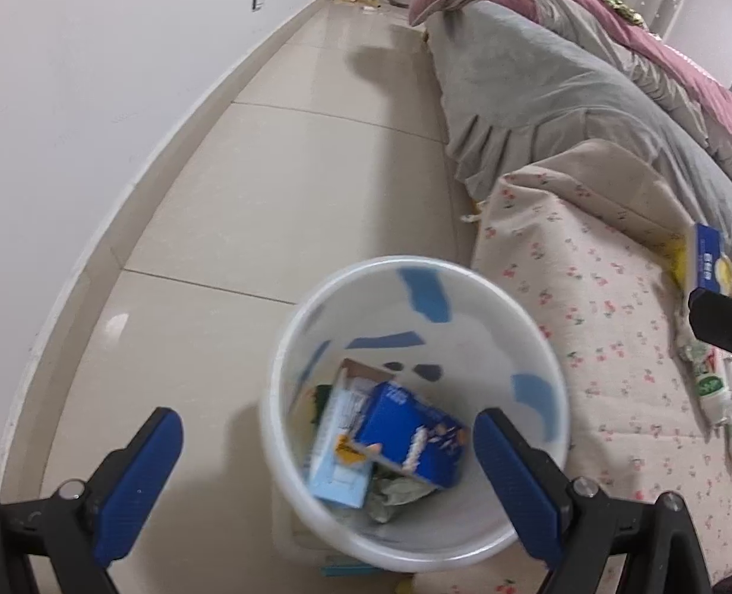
What's the as-the-crow-flies distance from the surface at [485, 18] to the surface at [128, 514] in millimeters?
937 millimetres.
which one closer to camera, the surface at [426, 323] or the surface at [413, 151]?
The surface at [426, 323].
The surface at [128, 514] or the surface at [485, 18], which one's closer?
The surface at [128, 514].
Depth estimate for the surface at [522, 525], please. (Unit: millimeters)
71 millimetres.
In this image, which is closer: the surface at [606, 136] or the surface at [139, 393]?
The surface at [606, 136].
Measure the straight-line distance from the surface at [606, 136] to the surface at [426, 323]. (Unit: millimeters)
260 millimetres.
